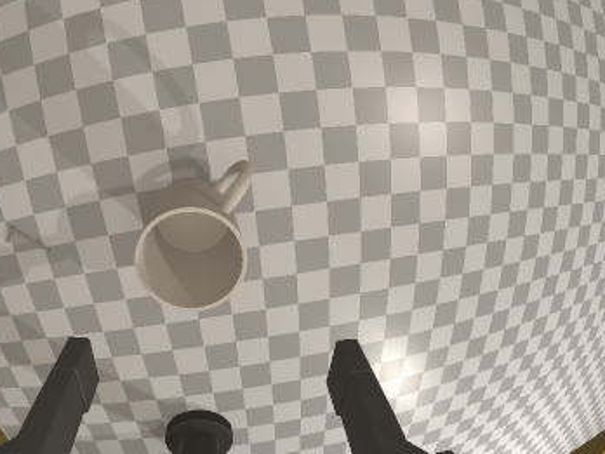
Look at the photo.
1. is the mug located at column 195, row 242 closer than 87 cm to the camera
yep
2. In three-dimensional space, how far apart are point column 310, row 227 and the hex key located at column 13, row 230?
around 30.3 cm
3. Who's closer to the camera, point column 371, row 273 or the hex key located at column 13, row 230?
the hex key located at column 13, row 230
